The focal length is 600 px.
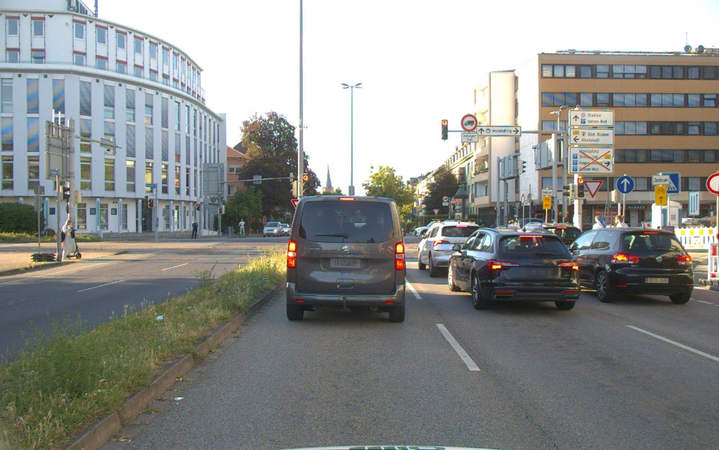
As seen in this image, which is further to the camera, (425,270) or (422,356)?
(425,270)

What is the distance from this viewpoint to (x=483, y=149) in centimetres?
7298

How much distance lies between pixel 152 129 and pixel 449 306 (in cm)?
6229

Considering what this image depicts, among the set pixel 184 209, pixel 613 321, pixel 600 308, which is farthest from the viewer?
pixel 184 209

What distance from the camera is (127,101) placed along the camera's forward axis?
211 feet

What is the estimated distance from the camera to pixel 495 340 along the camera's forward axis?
811cm

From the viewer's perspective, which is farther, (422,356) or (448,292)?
(448,292)

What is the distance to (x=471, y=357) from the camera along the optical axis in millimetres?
6920

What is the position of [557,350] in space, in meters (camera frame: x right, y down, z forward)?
(2.36, 1.51, 7.44)

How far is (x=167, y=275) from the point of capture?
17.8m

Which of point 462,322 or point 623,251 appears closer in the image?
point 462,322

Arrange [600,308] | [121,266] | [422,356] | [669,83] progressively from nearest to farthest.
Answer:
1. [422,356]
2. [600,308]
3. [121,266]
4. [669,83]

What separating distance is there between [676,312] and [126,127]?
62.6m

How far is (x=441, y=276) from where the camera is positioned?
56.7 feet

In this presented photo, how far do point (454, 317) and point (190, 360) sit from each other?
4.93 meters

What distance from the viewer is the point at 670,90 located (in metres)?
64.2

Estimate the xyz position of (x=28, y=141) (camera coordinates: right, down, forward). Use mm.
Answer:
(-33244, -7468, 59647)

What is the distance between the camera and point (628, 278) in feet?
38.5

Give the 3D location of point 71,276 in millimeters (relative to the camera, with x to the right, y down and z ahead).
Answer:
(-8788, 1584, 18096)

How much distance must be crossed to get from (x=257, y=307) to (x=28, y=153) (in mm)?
59026

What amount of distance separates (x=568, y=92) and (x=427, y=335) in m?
60.4

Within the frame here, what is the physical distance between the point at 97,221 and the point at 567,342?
2429 inches

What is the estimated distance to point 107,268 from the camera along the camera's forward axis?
68.6 ft
